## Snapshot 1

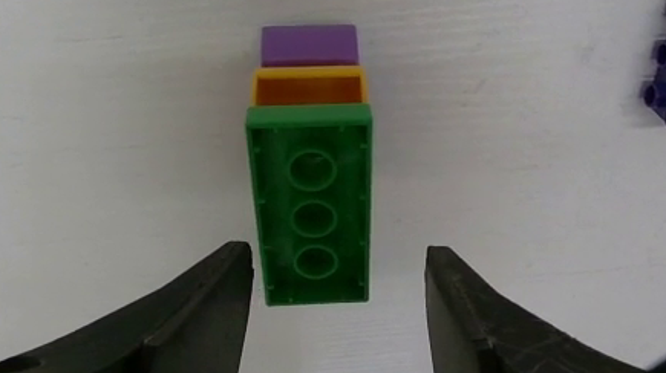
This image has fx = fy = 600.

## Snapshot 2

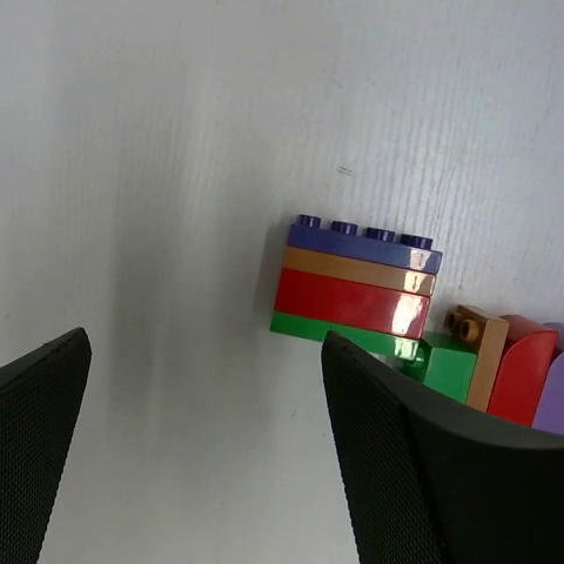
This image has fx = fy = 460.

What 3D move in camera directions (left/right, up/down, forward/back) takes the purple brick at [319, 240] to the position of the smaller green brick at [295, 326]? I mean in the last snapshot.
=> Left by 0.009 metres / down by 0.037 metres / forward by 0.007 metres.
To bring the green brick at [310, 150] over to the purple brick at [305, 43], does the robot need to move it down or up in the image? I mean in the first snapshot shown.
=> Up.
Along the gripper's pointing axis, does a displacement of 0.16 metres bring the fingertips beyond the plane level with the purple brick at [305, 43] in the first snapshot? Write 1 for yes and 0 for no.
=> 1
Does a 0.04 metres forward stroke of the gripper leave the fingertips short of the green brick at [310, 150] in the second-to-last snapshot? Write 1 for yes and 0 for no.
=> 0
